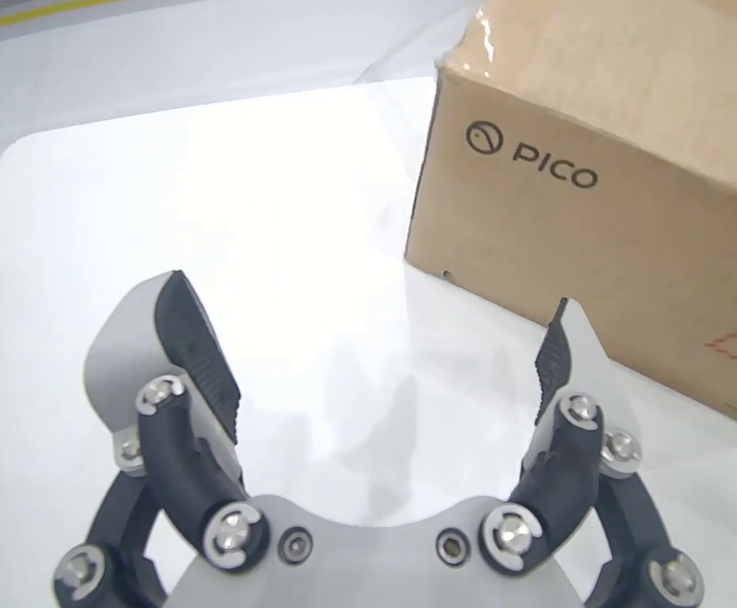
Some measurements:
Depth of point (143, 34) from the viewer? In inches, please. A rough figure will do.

56

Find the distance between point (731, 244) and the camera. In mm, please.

156

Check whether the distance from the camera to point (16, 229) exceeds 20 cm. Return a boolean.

True

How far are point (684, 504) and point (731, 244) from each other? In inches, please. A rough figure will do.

7

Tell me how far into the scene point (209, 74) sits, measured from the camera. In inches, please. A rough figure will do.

52

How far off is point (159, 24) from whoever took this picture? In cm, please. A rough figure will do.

146

